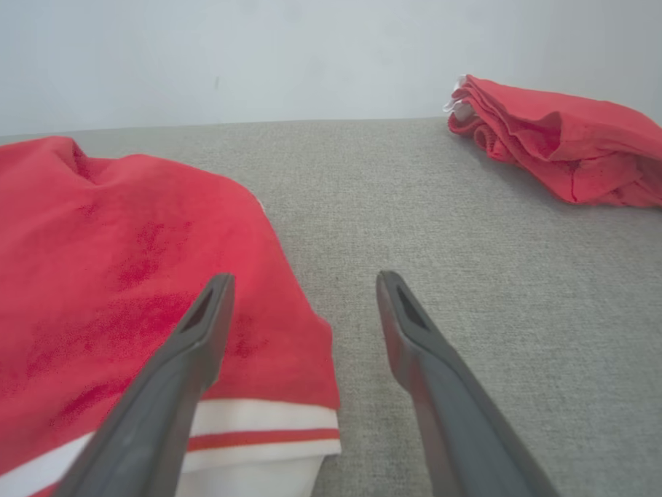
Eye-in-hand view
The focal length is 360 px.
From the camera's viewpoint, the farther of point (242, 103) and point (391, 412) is point (242, 103).
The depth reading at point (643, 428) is 0.130 metres.
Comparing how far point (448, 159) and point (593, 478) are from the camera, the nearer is point (593, 478).
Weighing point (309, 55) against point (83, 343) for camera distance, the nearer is point (83, 343).
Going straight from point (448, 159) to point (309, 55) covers 0.287 metres.
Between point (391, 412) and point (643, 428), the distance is 0.097 metres.
